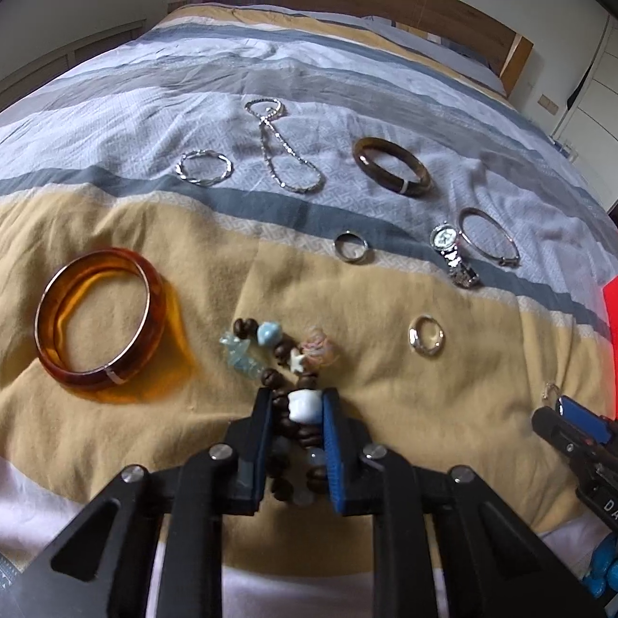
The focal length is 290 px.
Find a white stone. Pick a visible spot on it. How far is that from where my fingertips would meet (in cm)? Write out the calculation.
Where the fingertips would meet: pixel (297, 396), depth ≈ 13.1 cm
White stone: pixel (306, 404), depth ≈ 10.8 cm
Forward = object depth - fingertip depth = 10.8 - 13.1 = -2.3 cm
Right of the fingertips ≈ 0.3 cm
Down from the fingertips ≈ -0.3 cm
Total distance = √(forward² + right² + down²) = √((-2.3)² + 0.3² + (-0.3)²) = 2.3 cm
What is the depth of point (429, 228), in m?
0.19
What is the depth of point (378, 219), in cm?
17.7
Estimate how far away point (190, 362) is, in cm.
11.6
